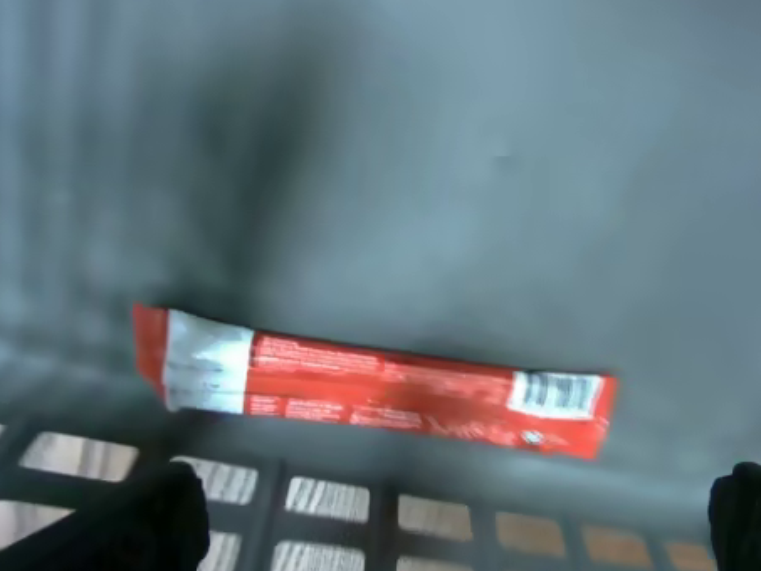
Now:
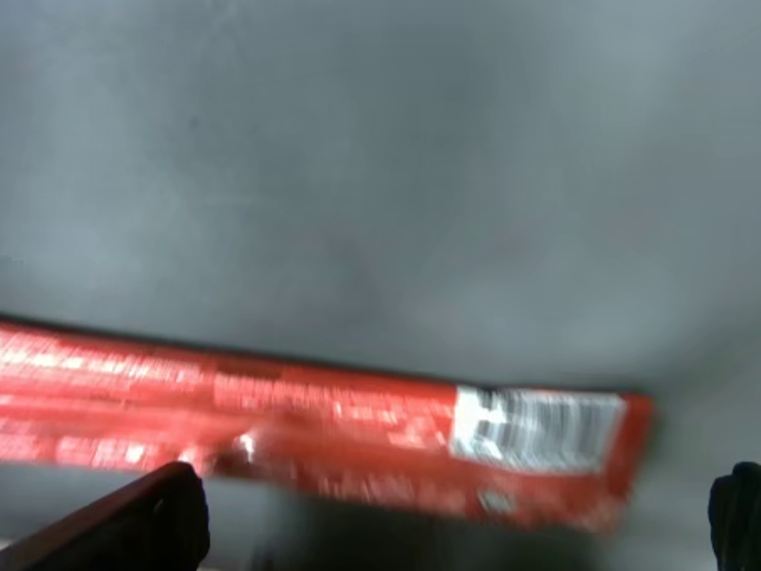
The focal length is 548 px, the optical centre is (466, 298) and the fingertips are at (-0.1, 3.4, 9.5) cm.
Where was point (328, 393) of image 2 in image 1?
[445, 374]
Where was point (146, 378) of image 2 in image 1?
[345, 365]
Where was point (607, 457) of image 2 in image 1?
[593, 409]
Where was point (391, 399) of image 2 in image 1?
[478, 378]
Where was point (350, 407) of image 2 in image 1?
[456, 382]
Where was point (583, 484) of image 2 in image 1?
[580, 425]
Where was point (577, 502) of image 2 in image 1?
[576, 436]
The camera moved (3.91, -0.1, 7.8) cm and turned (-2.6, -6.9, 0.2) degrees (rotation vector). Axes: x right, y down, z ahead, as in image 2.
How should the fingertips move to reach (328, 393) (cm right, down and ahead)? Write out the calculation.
Same point in image 1: (445, 374)
Lens distortion: small
Corrected for the turn = (445, 374) rotated by (2.6, 6.9, -0.2) degrees = (511, 349)
Parallax in x = 511 - 328 = 183 px
Pixels from centre = 511 - 466 = 45 px
Depth = (focal length · move right - pixels from centre · move ahead) / parallax = (548 · 3.91 - 45 · 7.8) / 183 = (2142.68 - 351) / 183 = 1791.68 / 183 = 9.8 cm
Right of the camera = (x - centre x) · depth / focal length = (328 - 466) · 9.8 / 548 = -2.5 cm
Down from the camera = (y - centre y) · depth / focal length = (393 - 298) · 9.8 / 548 = 1.7 cm
Offset = (right, down, depth) - fingertips = (-2.5, 1.7, 9.8) - (-0.1, 3.4, 9.5) = (-2.4, -1.7, 0.3) cm
Between the fingers? maybe
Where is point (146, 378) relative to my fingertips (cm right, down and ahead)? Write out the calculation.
Same point in image 1: (345, 365)
Lens distortion: small
Corrected for the turn = (345, 365) rotated by (2.6, 6.9, -0.2) degrees = (413, 339)
Parallax in x = 413 - 146 = 267 px
Pixels from centre = 413 - 466 = -53 px
Depth = (focal length · move right - pixels from centre · move ahead) / parallax = (548 · 3.91 - (-53) · 7.8) / 267 = (2142.68 - (-413.4)) / 267 = 2556.08 / 267 = 9.6 cm
Right of the camera = (x - centre x) · depth / focal length = (146 - 466) · 9.6 / 548 = -5.6 cm
Down from the camera = (y - centre y) · depth / focal length = (378 - 298) · 9.6 / 548 = 1.4 cm
Offset = (right, down, depth) - fingertips = (-5.6, 1.4, 9.6) - (-0.1, 3.4, 9.5) = (-5.5, -2.0, 0.1) cm
Between the fingers? no
